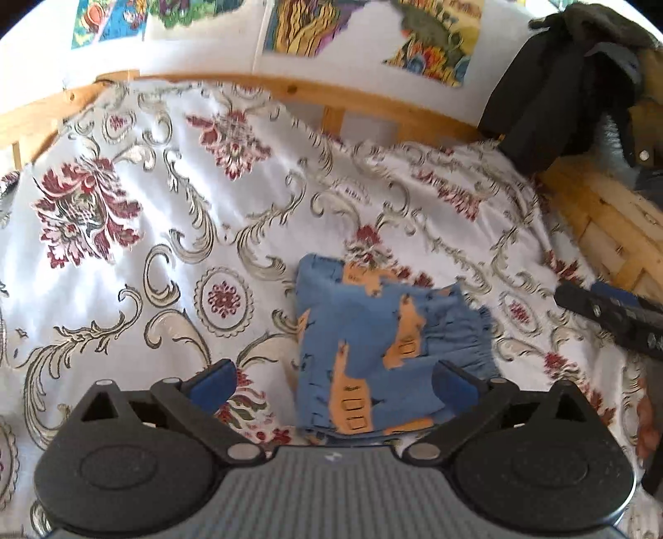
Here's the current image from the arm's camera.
<question>Which is closest to the camera between the spot at pixel (380, 347) and the flowered bedspread at pixel (166, 207)?</question>
<answer>The spot at pixel (380, 347).</answer>
<question>From where this photo was taken, how far away is the blue pants at pixel (373, 348)?</question>
<answer>26.8 cm.</answer>
<question>camera to the spot at pixel (448, 294) distance pls</question>
<answer>34.9 cm.</answer>
<question>I need the actual distance from the spot at pixel (448, 294) to the blue pants at pixel (373, 348), not the on-screen one.</question>
<answer>13.7 cm.</answer>
<question>How far off is the spot at pixel (157, 65) from the spot at pixel (402, 463)?</question>
<answer>85.5 cm.</answer>
<question>Does the spot at pixel (355, 299) fall at a range of less than 18 cm from the camera?</question>
<answer>No.</answer>
<question>How much distance separates the camera from the spot at pixel (374, 333)?</question>
<answer>27.3 cm.</answer>
